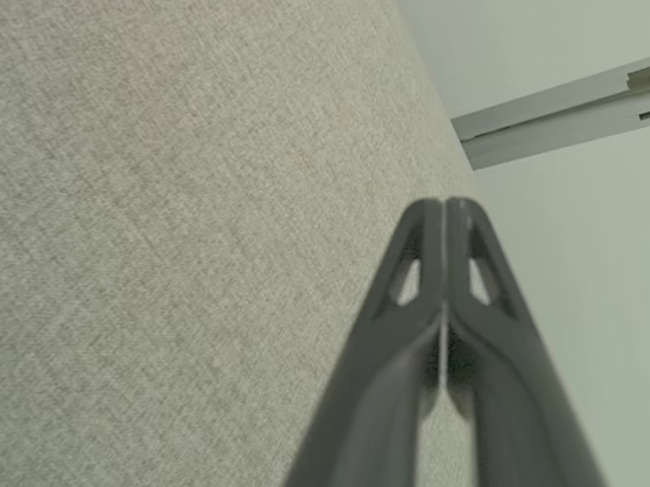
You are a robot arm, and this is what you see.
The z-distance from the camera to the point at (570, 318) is 872 mm.
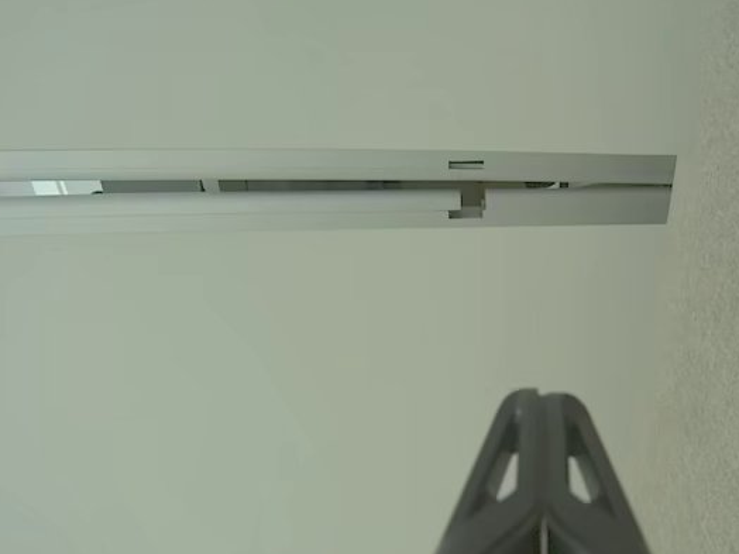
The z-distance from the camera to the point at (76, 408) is 619 mm.
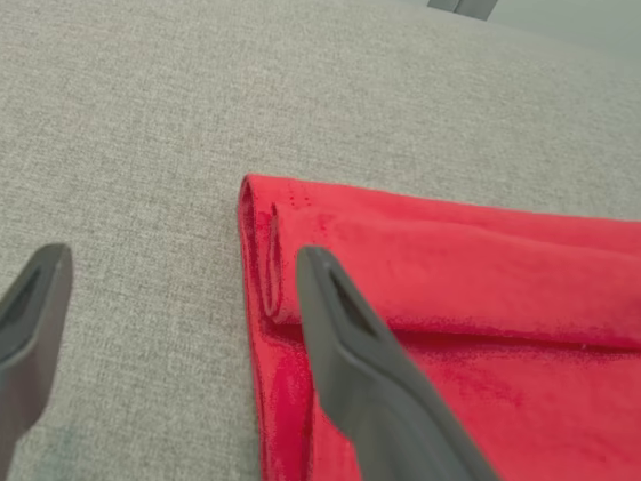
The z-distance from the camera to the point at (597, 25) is 739 mm.
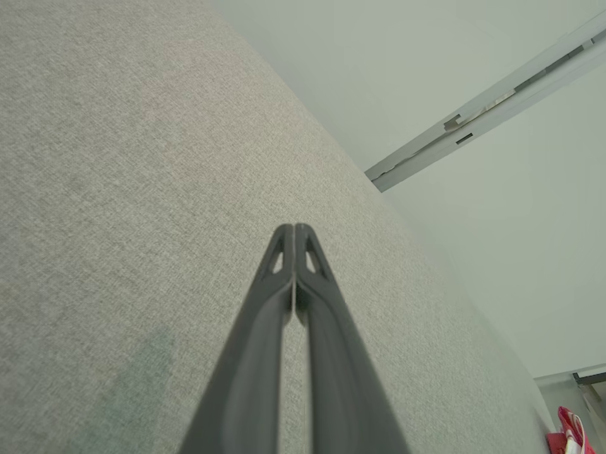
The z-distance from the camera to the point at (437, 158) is 709 mm.
